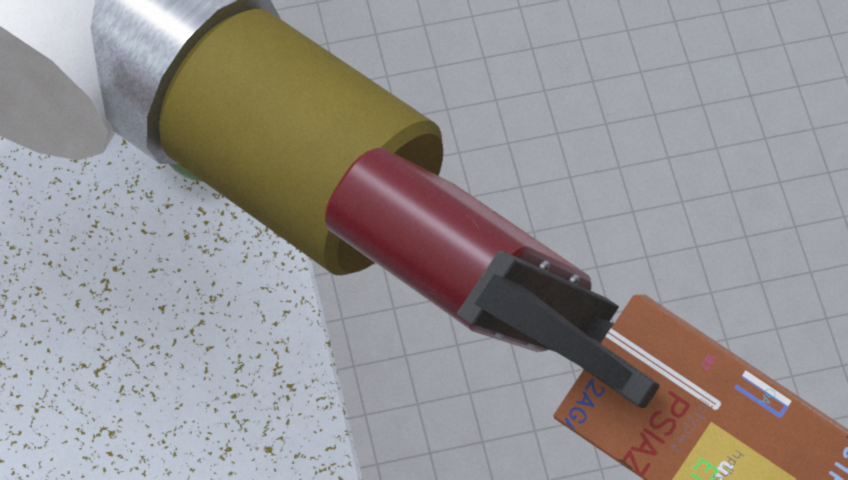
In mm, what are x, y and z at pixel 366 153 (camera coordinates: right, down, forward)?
(-17, -26, 681)

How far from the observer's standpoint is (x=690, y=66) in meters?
2.026

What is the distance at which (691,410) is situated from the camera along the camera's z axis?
647 mm

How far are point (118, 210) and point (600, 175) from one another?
1.006m

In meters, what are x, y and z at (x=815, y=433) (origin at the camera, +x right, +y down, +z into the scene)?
(0.111, 0.055, 0.641)

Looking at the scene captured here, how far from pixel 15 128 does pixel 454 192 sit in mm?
173

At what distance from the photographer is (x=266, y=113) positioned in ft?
2.328

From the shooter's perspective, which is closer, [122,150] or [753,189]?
[122,150]

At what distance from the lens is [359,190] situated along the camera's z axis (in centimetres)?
67.7

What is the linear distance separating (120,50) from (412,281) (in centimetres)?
13.1

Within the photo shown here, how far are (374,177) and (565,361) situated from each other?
123.3 cm

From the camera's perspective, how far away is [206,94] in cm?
71.8

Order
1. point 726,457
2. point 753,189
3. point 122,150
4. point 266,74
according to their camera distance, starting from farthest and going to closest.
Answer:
point 753,189 > point 122,150 > point 266,74 > point 726,457

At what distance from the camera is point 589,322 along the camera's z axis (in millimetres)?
737

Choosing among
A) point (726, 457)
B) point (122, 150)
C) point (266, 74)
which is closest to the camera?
point (726, 457)

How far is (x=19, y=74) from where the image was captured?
741mm

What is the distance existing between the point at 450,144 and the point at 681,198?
0.207 m

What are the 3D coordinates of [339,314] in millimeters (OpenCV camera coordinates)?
(-71, 63, 1911)

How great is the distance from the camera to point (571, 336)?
0.637 meters

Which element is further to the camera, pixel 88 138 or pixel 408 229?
pixel 88 138

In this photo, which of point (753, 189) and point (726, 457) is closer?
point (726, 457)

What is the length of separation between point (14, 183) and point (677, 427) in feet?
1.502

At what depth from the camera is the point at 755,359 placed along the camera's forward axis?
190.1 cm
